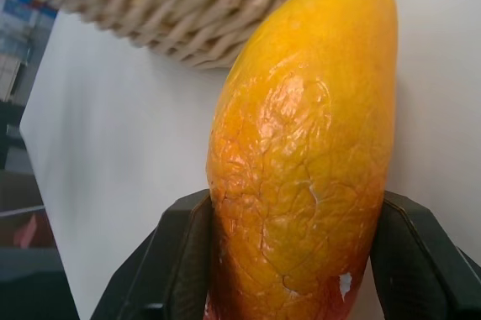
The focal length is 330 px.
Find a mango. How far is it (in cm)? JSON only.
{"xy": [311, 93], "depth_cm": 6.8}
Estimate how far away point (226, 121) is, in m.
0.078
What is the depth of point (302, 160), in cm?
6.8
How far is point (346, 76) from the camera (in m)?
0.070
